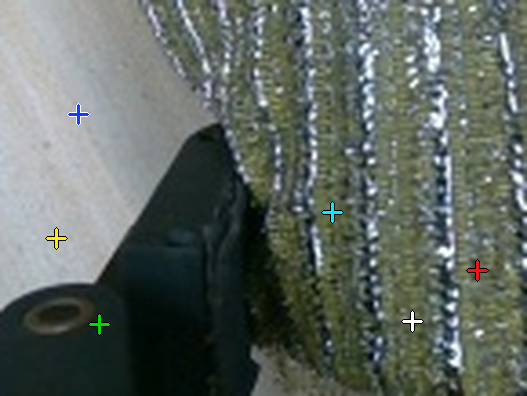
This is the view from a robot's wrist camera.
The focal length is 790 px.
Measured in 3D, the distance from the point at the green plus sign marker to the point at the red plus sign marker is 3 centimetres.
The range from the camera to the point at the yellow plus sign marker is 14 centimetres.
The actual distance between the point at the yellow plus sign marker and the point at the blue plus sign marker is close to 2 centimetres.
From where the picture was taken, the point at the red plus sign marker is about 7 centimetres away.
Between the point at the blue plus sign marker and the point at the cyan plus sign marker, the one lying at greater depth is the point at the blue plus sign marker.
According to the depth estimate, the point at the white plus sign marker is 7 centimetres from the camera.
